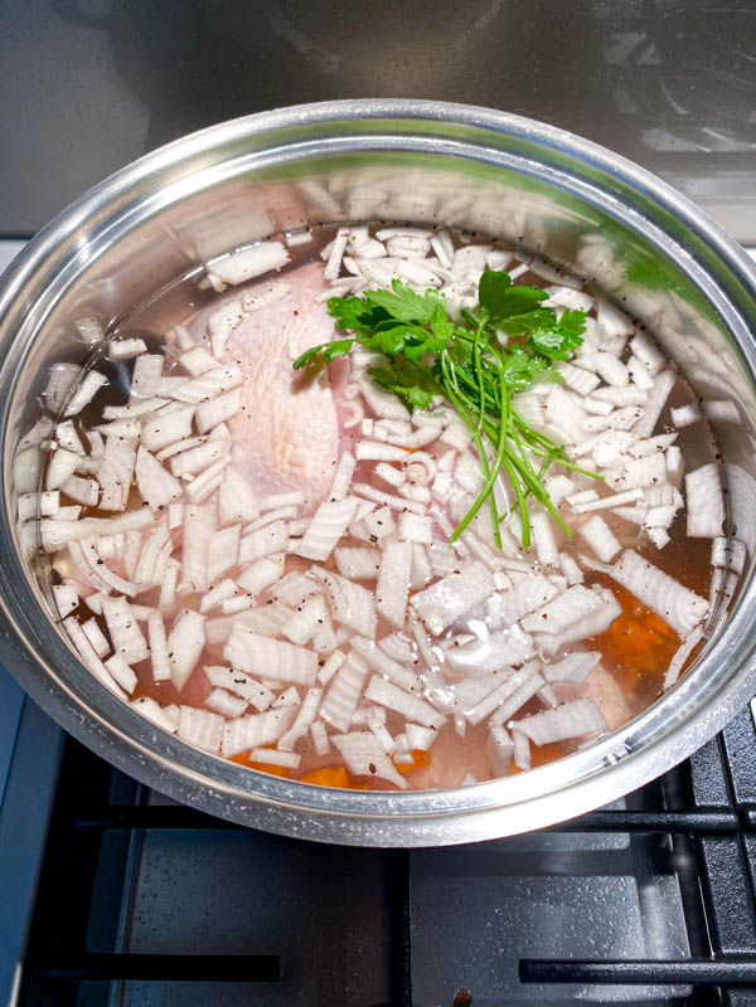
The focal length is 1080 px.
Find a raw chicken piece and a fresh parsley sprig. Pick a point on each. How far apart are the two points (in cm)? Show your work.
Raw chicken piece: pixel (282, 394), depth ≈ 38.7 cm
Fresh parsley sprig: pixel (470, 373), depth ≈ 37.5 cm
Gap across the image ≈ 6.7 cm
Depth gap = 38.7 − 37.5 = 1.2 cm
Straight-line distance = √(gap across the image² + depth gap²) = √(6.7² + 1.2²) = 6.8 cm
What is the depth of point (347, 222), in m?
0.43
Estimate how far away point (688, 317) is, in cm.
38.9
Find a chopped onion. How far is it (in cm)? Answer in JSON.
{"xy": [660, 593], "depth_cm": 36.4}
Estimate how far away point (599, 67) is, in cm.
39.2
